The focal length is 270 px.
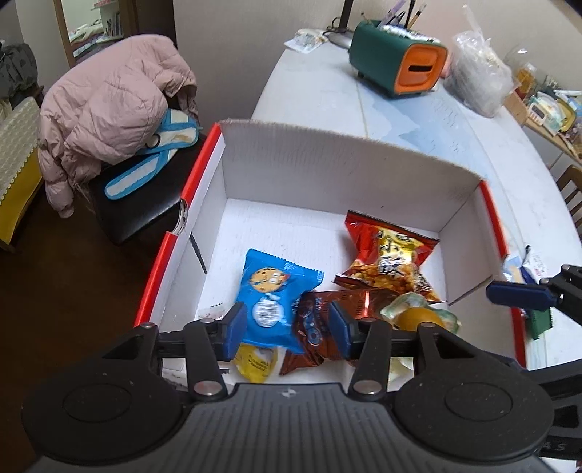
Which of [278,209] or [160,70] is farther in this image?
[160,70]

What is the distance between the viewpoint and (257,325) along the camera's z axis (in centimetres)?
17.9

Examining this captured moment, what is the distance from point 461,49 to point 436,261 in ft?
1.978

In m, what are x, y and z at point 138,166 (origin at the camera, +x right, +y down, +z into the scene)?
(-0.446, -0.225, 0.702)

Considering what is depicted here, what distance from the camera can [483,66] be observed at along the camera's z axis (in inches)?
17.42

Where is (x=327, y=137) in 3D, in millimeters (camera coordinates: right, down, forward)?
(35, -95, 231)

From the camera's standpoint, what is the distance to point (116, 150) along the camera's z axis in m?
0.609

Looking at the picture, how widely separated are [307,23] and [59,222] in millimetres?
1441

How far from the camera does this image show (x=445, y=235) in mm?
300

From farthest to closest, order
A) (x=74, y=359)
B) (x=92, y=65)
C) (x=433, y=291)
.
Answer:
(x=74, y=359)
(x=92, y=65)
(x=433, y=291)

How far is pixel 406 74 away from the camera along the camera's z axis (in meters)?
0.437

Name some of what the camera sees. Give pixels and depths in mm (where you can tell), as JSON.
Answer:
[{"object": "white cardboard box", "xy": [327, 160], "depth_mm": 252}, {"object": "red snack bag", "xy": [385, 258], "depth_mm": 219}, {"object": "plastic bag", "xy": [479, 80], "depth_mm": 473}, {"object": "yellow packet", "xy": [254, 360], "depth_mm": 199}, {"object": "pale table", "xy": [327, 95], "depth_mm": 463}, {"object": "copper foil packet", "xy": [323, 316]}]

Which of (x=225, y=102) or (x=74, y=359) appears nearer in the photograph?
(x=74, y=359)

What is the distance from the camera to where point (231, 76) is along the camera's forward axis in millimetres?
966

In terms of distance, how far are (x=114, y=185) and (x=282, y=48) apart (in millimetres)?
765

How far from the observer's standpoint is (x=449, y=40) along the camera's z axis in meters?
0.667

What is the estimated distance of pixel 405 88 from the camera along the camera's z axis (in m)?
0.472

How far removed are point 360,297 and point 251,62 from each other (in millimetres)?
1054
